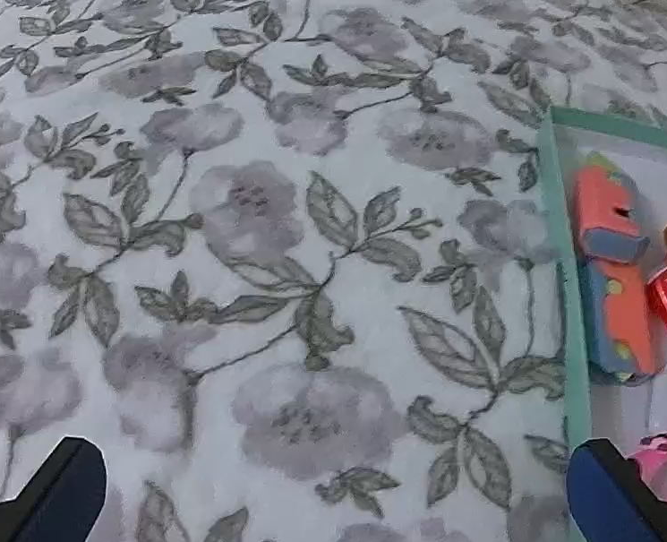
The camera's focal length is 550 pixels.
The floral bedspread @ (157, 253) is at a depth of 0.29 m.
The straight-line distance between the point at (26, 150) and the point at (34, 202) is 0.05 m.
The shallow teal-rimmed tray @ (557, 245) appears at a camera distance of 0.29 m.
The depth of the point at (210, 29) is 0.40 m.
The camera sees the point at (34, 202) at a depth of 0.31 m.
The camera is separated from the point at (577, 251) by 0.28 m.
The distance from the shallow teal-rimmed tray @ (557, 245) to the floral bedspread @ (157, 253) is 0.22 m.
In this image, the depth of the point at (26, 150) is roughly 0.33 m.
